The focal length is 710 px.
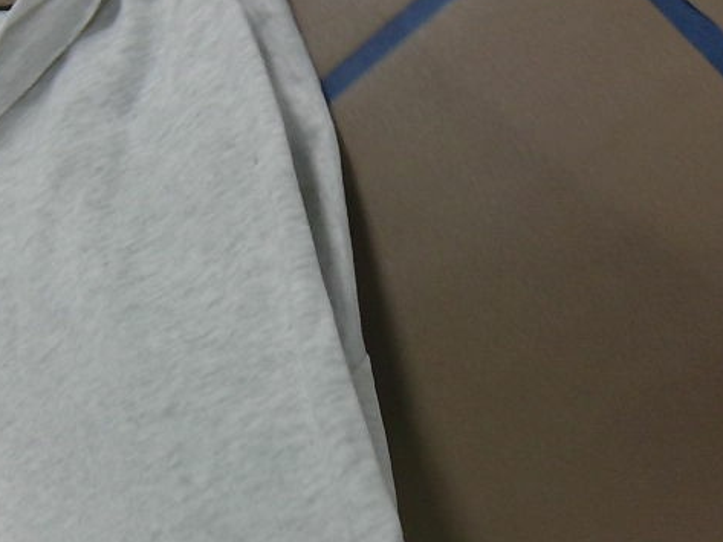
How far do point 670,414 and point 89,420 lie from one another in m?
0.210

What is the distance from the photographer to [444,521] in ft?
0.800

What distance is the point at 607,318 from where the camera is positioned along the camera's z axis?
23.8 cm

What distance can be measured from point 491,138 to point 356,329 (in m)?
0.083

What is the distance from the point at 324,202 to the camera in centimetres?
25.9

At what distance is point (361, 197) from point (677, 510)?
15.0cm

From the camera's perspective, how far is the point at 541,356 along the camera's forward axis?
242mm

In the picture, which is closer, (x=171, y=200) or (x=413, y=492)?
(x=413, y=492)

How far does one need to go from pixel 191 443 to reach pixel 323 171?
111mm

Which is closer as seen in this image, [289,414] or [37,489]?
[289,414]

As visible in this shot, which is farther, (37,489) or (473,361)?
(37,489)

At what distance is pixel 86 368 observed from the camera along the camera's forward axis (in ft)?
0.893

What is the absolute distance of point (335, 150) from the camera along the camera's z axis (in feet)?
0.863

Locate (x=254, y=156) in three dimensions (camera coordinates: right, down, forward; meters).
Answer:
(-0.040, -0.043, 0.264)

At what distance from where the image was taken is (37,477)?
27.5 centimetres

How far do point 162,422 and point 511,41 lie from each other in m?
0.188

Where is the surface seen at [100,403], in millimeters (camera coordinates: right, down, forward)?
(-101, 51, 269)

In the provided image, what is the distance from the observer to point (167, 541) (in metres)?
0.255

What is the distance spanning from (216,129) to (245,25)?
0.041 m

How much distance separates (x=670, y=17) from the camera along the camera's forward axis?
243mm

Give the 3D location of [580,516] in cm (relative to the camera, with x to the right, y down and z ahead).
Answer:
(7.3, 8.2, 23.4)
